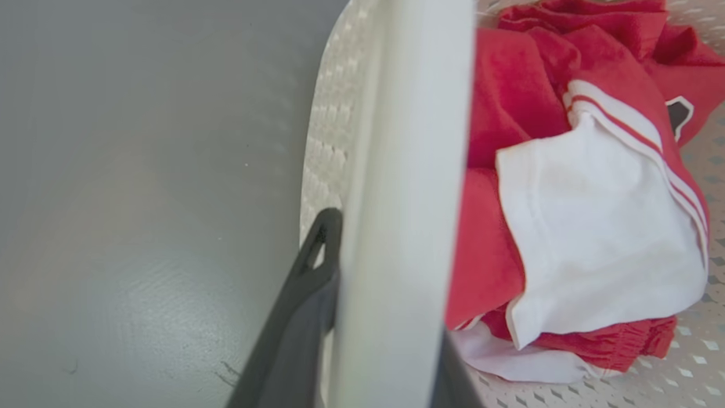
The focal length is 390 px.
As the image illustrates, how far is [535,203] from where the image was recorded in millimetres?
152

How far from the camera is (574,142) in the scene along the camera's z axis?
0.489 feet

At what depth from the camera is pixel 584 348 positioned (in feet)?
0.652

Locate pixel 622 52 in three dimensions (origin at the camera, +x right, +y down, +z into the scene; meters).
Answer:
(0.116, -0.068, 0.171)

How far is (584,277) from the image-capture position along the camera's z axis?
168mm

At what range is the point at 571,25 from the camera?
18.0 centimetres

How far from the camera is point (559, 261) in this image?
15.9 cm

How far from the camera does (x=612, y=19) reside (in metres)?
0.179

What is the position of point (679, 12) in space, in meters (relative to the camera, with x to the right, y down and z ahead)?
(0.161, -0.097, 0.192)

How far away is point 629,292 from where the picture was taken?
7.07 inches

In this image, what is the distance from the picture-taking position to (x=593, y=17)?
0.178 meters
